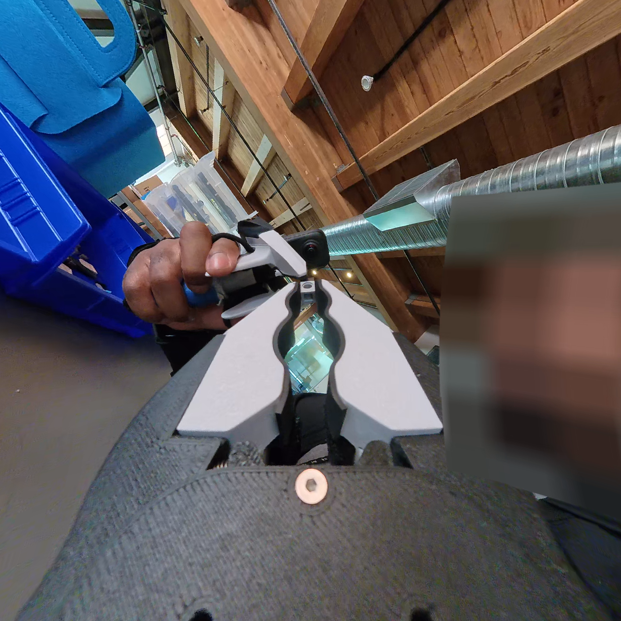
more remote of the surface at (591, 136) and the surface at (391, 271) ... The surface at (391, 271)
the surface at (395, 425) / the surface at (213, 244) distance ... 17.9 cm
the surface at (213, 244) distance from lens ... 19.6 cm
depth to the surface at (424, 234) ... 216.4 cm
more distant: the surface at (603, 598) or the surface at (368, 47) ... The surface at (368, 47)
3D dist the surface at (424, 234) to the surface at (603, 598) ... 229.2 cm
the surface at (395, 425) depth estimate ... 6.5 cm
